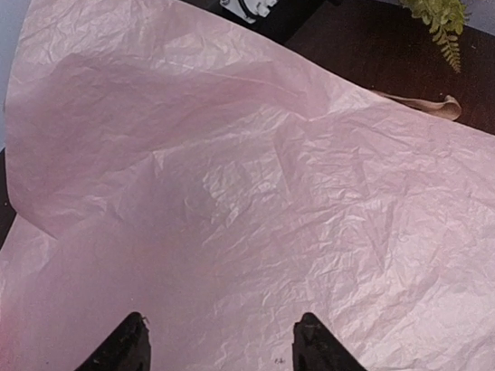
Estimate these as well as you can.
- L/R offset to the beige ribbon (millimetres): 243 to the right
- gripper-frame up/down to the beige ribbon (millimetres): 40 up
